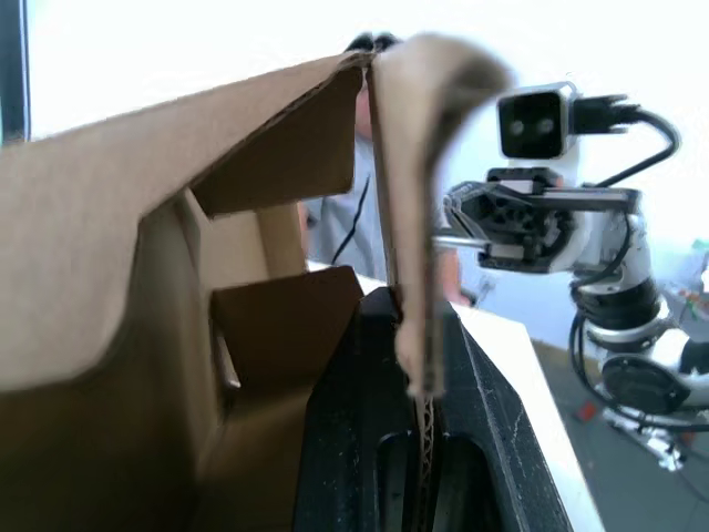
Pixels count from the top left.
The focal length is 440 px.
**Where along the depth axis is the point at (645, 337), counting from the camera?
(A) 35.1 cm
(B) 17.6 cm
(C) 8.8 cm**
A

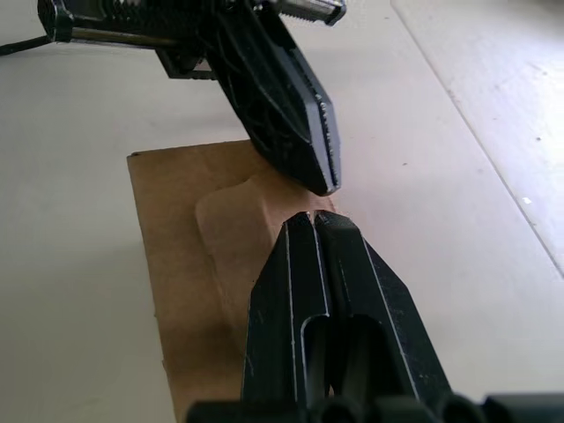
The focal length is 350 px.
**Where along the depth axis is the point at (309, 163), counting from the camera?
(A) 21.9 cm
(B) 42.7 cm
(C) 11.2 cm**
C

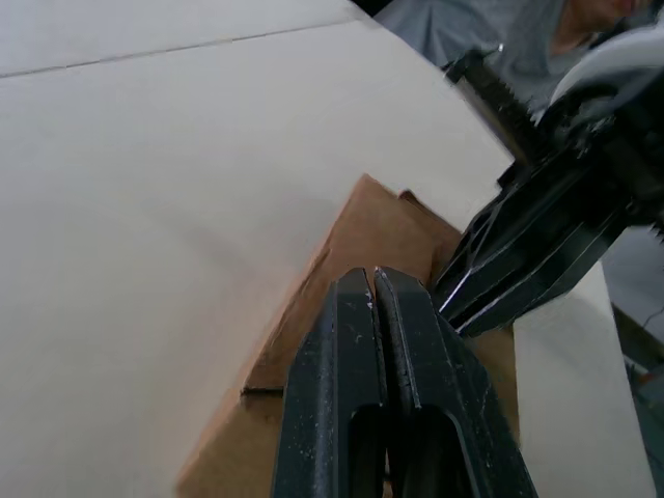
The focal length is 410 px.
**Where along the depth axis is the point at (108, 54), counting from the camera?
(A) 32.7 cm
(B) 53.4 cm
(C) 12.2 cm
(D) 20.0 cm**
D

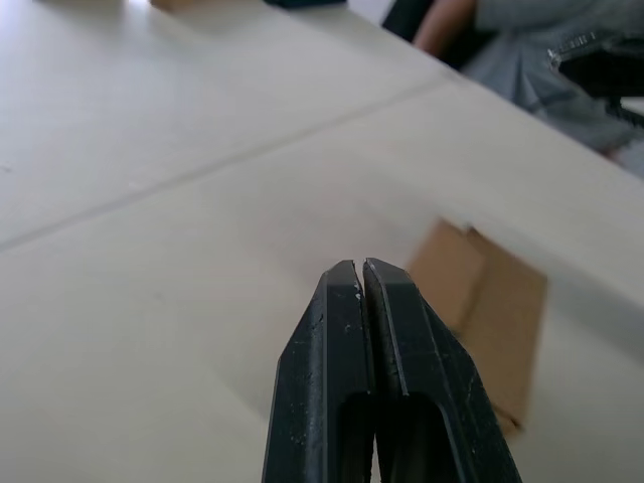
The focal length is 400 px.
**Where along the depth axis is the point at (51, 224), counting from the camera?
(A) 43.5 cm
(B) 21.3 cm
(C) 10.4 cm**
B

